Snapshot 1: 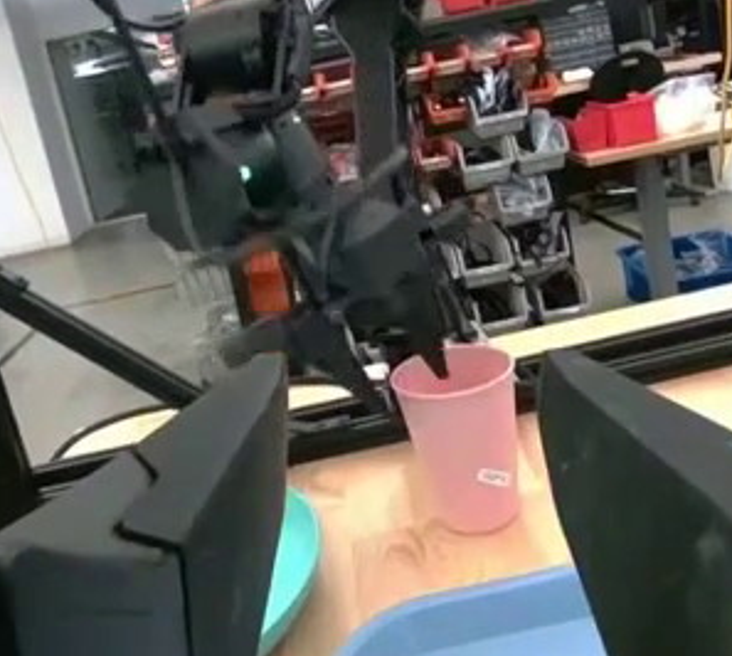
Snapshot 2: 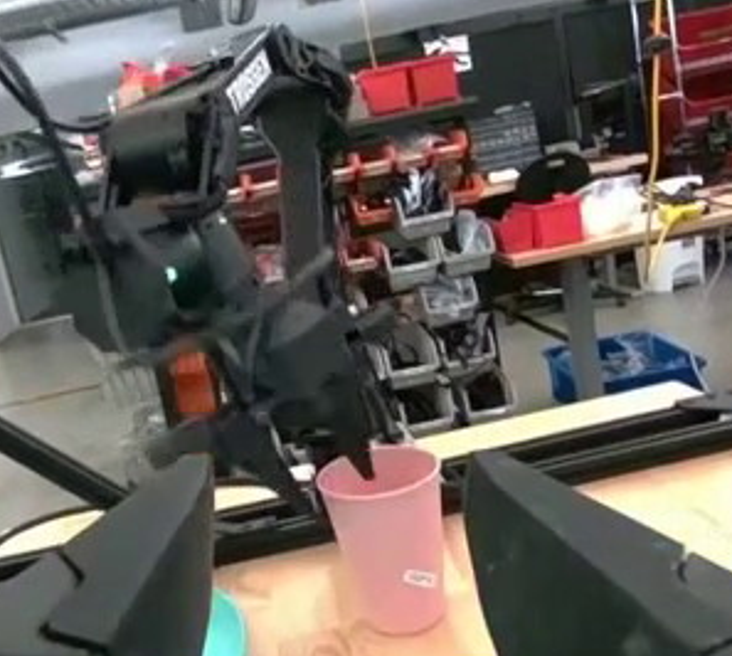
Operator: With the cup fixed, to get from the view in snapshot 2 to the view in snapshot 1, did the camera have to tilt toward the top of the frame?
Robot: No
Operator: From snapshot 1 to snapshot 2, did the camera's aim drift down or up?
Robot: Up
